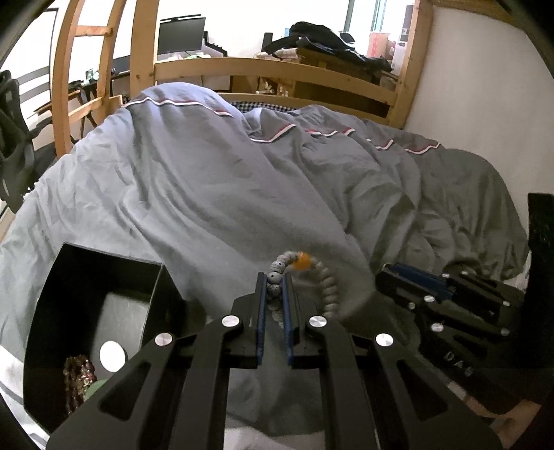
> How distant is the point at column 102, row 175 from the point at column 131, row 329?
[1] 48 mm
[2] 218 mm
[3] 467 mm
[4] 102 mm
[2]
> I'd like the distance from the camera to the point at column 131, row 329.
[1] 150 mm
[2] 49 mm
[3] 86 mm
[1]
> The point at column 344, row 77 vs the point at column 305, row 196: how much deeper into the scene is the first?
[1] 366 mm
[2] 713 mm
[1]
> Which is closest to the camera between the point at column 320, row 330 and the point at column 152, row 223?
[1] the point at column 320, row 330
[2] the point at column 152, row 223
[1]
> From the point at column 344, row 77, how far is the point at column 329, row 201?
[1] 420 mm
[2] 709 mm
[2]
